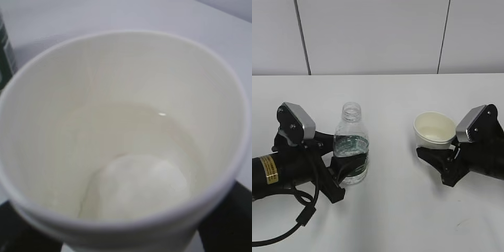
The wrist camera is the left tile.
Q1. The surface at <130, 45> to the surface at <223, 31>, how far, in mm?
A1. 326 mm

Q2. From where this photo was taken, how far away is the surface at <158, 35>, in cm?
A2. 10.2 cm

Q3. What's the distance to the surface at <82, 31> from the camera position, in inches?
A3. 14.6 in

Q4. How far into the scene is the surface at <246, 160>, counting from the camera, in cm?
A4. 21.2 cm

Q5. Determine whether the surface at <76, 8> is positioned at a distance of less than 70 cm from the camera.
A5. yes

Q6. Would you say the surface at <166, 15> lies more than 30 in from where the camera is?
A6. no

